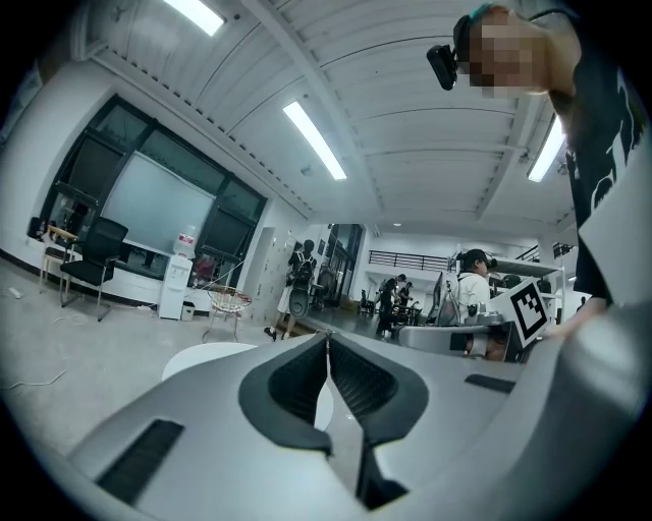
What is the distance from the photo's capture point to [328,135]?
1744mm

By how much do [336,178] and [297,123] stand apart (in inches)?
36.48

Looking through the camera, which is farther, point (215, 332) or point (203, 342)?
point (215, 332)

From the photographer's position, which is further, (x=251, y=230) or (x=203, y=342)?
(x=251, y=230)

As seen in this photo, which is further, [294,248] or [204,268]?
[294,248]

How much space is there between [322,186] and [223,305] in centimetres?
268.1

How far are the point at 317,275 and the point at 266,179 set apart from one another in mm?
3000

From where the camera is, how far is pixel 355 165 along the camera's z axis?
85.46 inches

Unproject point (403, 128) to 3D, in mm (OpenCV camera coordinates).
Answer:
(890, -1524, 1363)

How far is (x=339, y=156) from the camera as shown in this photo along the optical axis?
206.0 cm

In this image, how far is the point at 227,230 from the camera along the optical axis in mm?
2629

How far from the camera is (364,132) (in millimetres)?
1580

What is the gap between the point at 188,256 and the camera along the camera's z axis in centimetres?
168.5

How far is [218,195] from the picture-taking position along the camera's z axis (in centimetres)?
235.0

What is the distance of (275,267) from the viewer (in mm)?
2771

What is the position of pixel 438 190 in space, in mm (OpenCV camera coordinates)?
(1858, -1148, 2126)

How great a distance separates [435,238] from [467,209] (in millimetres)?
4533
